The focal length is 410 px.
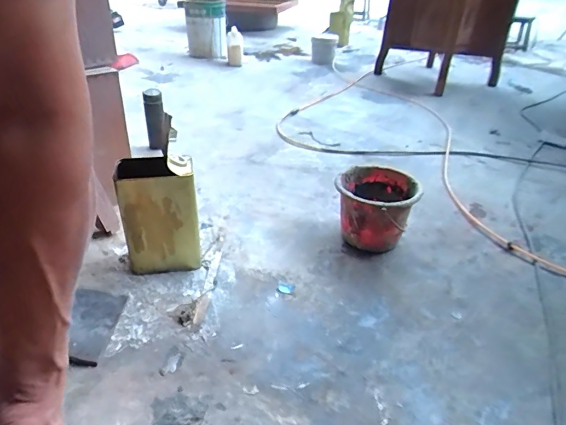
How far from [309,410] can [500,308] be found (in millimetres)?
501

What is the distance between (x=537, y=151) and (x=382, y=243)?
861mm

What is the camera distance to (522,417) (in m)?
0.698

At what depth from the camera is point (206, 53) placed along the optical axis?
8.681 ft

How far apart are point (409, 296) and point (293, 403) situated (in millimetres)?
390

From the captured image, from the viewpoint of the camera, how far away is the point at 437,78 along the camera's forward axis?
2.511m

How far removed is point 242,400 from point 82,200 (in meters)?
0.547

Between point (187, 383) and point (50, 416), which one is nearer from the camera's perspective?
point (50, 416)

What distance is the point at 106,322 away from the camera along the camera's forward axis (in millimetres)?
826

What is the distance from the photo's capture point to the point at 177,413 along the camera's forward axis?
2.192ft

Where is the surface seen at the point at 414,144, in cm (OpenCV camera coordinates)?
(52.1, -27.0, 162.8)

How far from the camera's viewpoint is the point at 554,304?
92.1 cm

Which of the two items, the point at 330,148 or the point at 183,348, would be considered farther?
the point at 330,148

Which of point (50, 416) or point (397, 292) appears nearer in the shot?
point (50, 416)

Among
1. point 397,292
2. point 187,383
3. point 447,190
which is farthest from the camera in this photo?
point 447,190

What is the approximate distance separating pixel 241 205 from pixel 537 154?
1.086 meters

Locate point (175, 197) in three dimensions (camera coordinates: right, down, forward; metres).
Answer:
(-0.233, -0.033, 0.896)

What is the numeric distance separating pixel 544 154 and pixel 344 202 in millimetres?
910

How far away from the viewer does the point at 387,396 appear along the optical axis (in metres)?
0.732

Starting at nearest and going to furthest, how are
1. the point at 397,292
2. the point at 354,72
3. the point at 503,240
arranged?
the point at 397,292, the point at 503,240, the point at 354,72

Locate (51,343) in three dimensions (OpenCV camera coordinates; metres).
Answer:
(-0.185, 0.104, 0.328)

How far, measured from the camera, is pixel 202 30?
104.64 inches

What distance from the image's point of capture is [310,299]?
0.931 m
